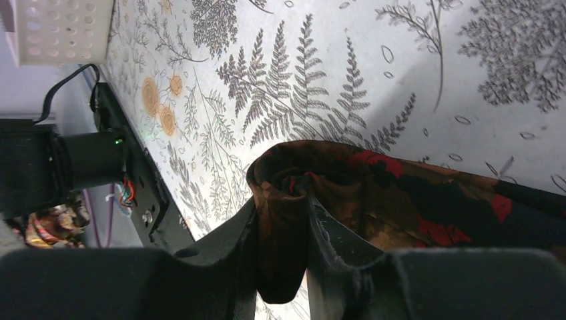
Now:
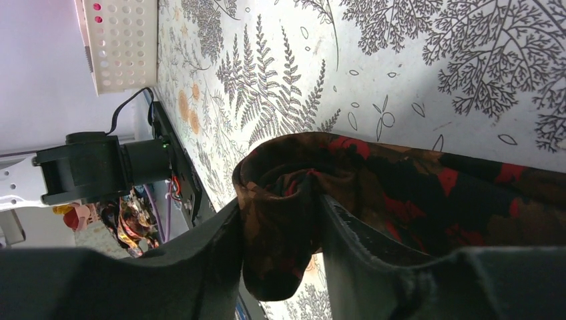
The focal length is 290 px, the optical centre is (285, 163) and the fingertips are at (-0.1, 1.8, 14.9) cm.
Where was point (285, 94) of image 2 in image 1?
[337, 120]
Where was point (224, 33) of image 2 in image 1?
[240, 23]
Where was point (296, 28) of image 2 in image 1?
[372, 45]
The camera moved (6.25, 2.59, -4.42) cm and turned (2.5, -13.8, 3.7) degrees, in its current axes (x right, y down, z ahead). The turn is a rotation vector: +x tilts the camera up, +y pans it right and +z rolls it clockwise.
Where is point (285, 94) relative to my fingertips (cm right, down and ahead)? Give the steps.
Same point in image 1: (337, 120)
Lens distortion: small
Corrected for the turn = (337, 120) rotated by (-2.5, 13.8, -3.7) degrees = (411, 124)
Disparity in x = 411 - 285 = 126 px
Pixels from centre = 411 - 285 = 126 px
Depth = (focal length * move right - pixels from centre * move ahead) / disparity = (290 * 6.25 - 126 * (-4.42)) / 126 = (1812.5 - (-556.92)) / 126 = 2369.42 / 126 = 18.8 cm
Right of the camera = (x - centre x) * depth / focal length = (285 - 285) * 18.8 / 290 = 0.0 cm
Down from the camera = (y - centre y) * depth / focal length = (94 - 163) * 18.8 / 290 = -4.5 cm
From the fingertips = (right, down, depth) - fingertips = (0.0, -4.5, 18.8) - (-0.1, 1.8, 14.9) = (0.1, -6.3, 3.9) cm
Between the fingers? no
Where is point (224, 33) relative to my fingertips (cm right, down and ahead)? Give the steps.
Same point in image 1: (240, 23)
Lens distortion: small
Corrected for the turn = (240, 23) rotated by (-2.5, 13.8, -3.7) degrees = (302, 41)
Disparity in x = 302 - 224 = 78 px
Pixels from centre = 302 - 285 = 17 px
Depth = (focal length * move right - pixels from centre * move ahead) / disparity = (290 * 6.25 - 17 * (-4.42)) / 78 = (1812.5 - (-75.14)) / 78 = 1887.64 / 78 = 24.2 cm
Right of the camera: about -5.2 cm
Down from the camera: about -11.0 cm
From the fingertips = (right, down, depth) - fingertips = (-5.2, -11.0, 24.2) - (-0.1, 1.8, 14.9) = (-5.1, -12.8, 9.3) cm
Between the fingers? no
